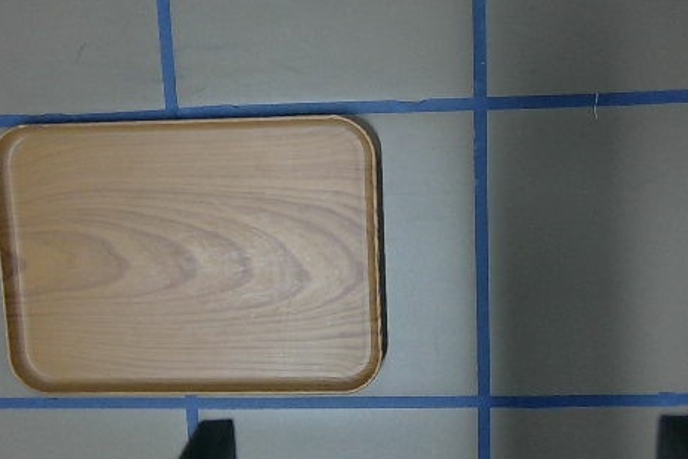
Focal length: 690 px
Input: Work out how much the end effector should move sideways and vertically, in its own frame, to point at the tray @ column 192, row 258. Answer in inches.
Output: Aligning the claw with the tray @ column 192, row 258 in gripper coordinates takes 6.7 in to the left and 1.7 in down.
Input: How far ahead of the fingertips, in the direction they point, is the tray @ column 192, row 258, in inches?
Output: In the gripper's forward direction, the gap from the tips to the tray @ column 192, row 258 measures 15.5 in.
